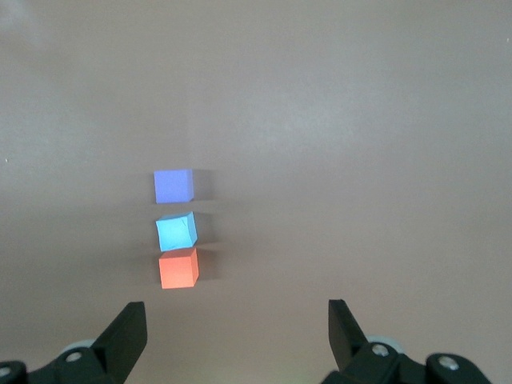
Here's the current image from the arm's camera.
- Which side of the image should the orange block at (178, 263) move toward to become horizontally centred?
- right
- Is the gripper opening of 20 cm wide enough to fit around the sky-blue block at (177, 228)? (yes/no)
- yes
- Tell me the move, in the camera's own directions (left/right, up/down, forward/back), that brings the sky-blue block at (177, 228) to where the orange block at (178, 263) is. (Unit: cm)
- right by 0.1 cm, down by 6.8 cm, forward by 0.8 cm
